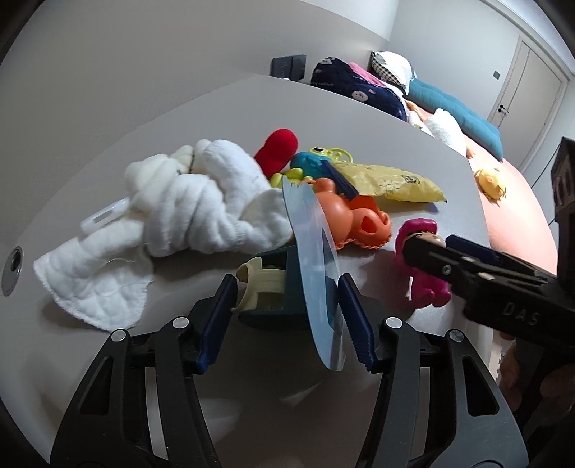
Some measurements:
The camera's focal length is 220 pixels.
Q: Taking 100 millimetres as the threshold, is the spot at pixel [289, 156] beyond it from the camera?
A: yes
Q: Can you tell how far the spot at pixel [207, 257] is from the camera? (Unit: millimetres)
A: 145 millimetres
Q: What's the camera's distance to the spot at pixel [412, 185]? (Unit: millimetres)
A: 169 millimetres
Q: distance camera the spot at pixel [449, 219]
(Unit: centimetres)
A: 20.2 centimetres
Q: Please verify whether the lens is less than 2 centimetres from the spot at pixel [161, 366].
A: no
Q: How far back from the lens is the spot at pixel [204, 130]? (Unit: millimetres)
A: 245 millimetres
